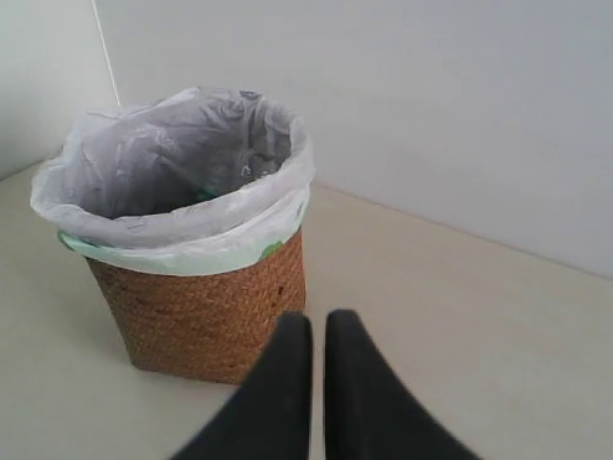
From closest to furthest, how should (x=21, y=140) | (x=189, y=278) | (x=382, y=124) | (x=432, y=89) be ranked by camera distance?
(x=189, y=278), (x=432, y=89), (x=382, y=124), (x=21, y=140)

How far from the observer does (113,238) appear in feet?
1.606

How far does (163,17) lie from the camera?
3.176ft

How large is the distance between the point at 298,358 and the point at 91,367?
652mm

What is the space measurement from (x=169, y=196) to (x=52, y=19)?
46.9 cm

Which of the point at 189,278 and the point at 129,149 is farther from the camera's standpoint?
the point at 129,149

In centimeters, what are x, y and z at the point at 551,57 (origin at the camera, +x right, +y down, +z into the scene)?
(26.1, -18.4, 63.9)

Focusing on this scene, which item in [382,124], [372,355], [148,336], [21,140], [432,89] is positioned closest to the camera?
[372,355]

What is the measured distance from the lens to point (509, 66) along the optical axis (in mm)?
671

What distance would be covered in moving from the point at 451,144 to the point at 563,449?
373 millimetres

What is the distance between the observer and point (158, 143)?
27.38 inches

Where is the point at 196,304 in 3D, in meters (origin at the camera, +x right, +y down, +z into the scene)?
(-0.100, 0.067, 0.565)

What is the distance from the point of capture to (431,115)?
769 millimetres

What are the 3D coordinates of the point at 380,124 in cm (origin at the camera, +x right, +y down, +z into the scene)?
(10.1, -14.4, 82.5)

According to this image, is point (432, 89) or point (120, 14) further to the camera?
point (120, 14)

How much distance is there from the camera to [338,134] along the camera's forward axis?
0.881m

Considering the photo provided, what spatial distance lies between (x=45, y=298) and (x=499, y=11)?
0.642m

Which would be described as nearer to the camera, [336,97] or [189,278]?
[189,278]

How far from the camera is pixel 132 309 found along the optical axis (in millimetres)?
587

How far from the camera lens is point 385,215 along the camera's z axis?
2.943ft

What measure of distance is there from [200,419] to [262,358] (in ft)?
1.854

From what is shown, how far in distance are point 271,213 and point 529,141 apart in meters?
0.351

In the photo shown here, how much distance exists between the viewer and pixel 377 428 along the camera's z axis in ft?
0.256
